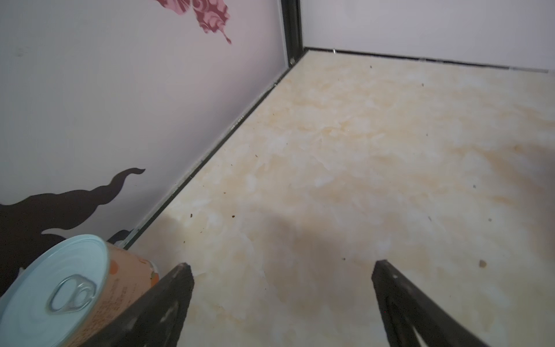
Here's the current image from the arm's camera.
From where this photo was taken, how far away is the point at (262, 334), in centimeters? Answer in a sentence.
The image puts the point at (262, 334) at a depth of 15.2cm.
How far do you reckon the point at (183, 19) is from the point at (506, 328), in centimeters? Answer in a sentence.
The vector from the point at (183, 19) to the point at (506, 328) has a length of 42.2cm.
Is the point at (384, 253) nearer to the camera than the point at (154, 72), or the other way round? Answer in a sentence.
Comparing the point at (154, 72) with the point at (384, 253), the nearer to the camera is the point at (384, 253).
